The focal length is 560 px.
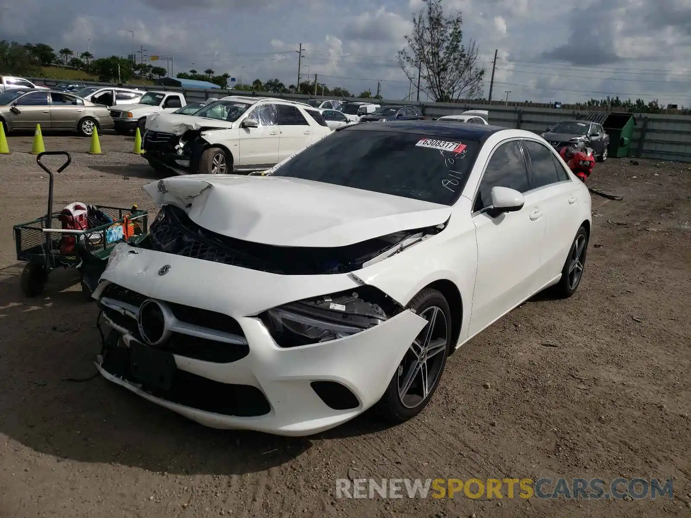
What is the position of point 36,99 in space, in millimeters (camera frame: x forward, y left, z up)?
(18062, 9985, 5142)

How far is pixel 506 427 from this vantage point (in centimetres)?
332

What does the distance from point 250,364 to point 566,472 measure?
1758mm

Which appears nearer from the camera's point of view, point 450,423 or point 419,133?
point 450,423

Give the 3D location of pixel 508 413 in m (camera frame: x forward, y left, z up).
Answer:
(3.46, -1.01, -0.96)

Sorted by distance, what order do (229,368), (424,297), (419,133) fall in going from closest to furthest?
(229,368)
(424,297)
(419,133)

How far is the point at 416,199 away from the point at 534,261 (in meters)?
1.43

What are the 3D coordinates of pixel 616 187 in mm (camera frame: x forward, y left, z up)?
(15273, -7405, 1965)

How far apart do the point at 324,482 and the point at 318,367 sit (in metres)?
0.60

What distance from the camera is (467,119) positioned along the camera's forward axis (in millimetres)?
20047

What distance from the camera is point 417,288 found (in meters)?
2.98

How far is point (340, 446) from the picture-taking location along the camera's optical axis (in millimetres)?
2992

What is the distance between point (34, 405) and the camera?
316 centimetres

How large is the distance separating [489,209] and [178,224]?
6.60 feet

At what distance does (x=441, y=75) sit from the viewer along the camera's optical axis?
128 ft

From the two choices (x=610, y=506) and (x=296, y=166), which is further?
(x=296, y=166)

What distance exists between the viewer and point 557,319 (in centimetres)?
511

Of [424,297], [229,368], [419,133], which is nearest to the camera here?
[229,368]

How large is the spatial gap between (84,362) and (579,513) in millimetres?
3053

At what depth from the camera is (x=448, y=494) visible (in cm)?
272

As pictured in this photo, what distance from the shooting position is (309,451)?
294 centimetres

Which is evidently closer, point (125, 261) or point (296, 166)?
point (125, 261)

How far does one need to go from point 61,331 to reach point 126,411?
52.7 inches
